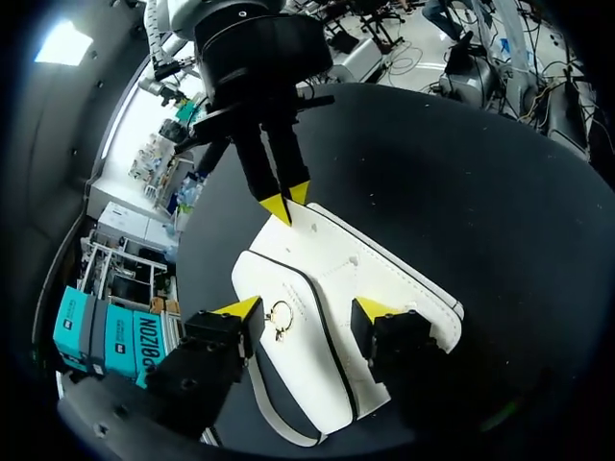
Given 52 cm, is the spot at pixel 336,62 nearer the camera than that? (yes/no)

No.

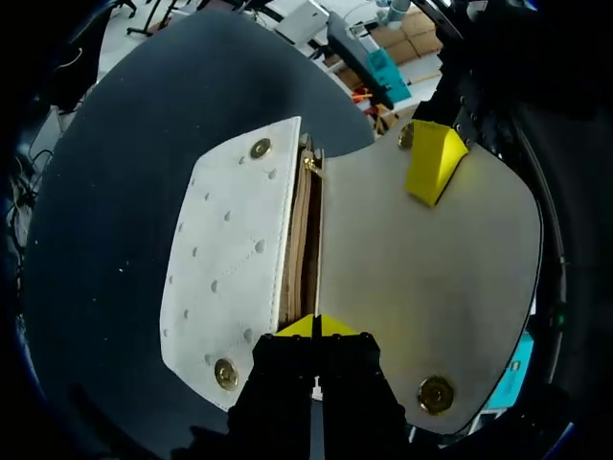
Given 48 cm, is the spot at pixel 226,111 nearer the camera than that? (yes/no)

Yes.

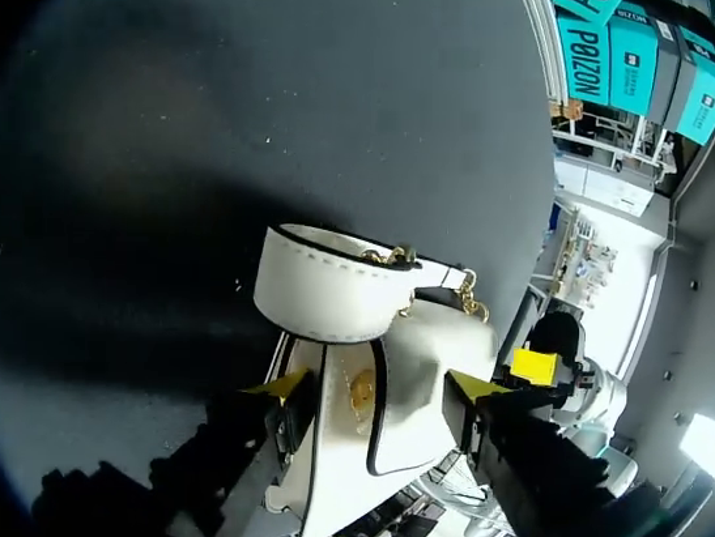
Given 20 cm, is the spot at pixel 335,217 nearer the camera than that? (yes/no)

Yes.

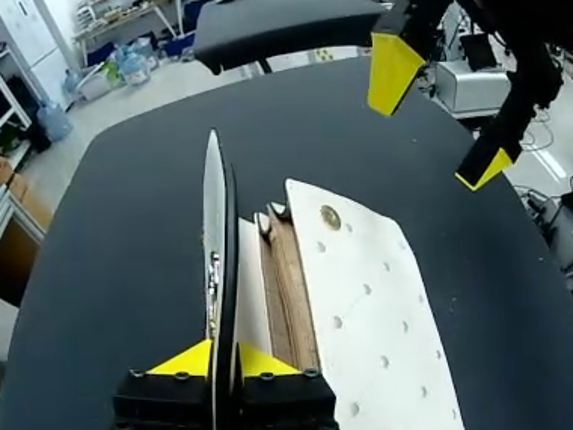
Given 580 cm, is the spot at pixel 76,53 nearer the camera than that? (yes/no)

Yes.

